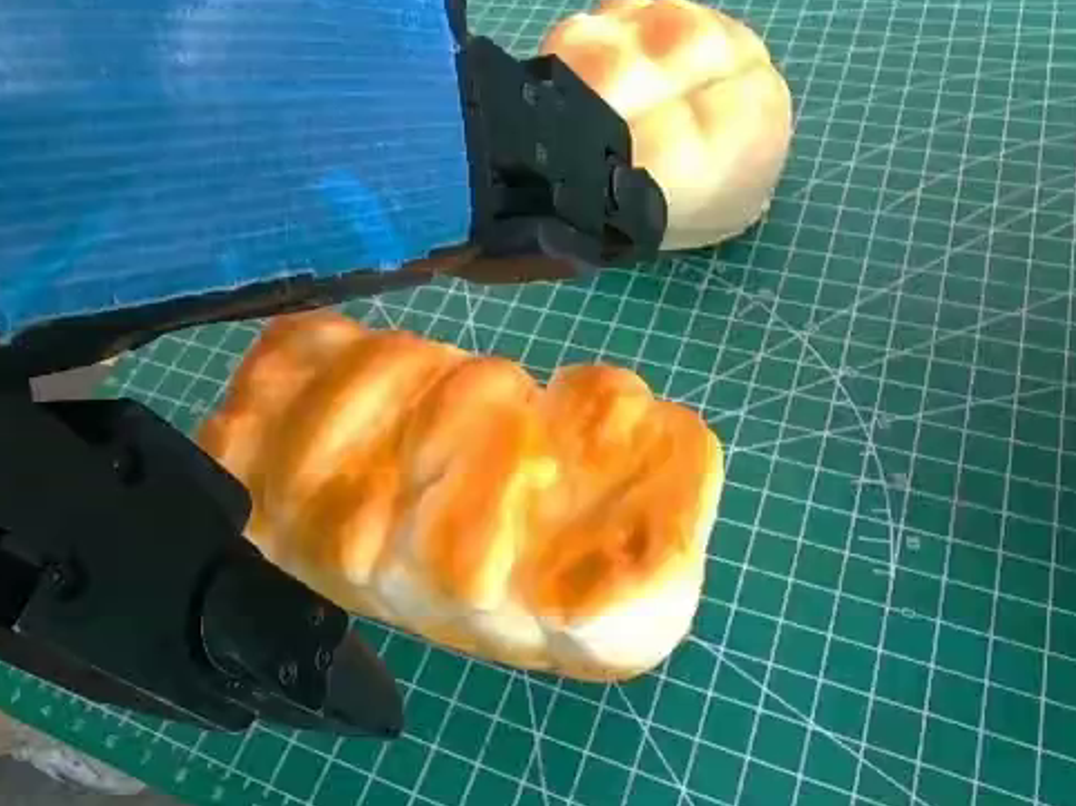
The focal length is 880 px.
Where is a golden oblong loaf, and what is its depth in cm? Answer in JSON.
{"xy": [476, 501], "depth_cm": 16.0}
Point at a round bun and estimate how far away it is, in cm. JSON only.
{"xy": [688, 101], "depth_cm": 22.0}
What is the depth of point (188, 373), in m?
0.244
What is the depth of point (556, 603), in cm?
15.3
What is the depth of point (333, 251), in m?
0.074
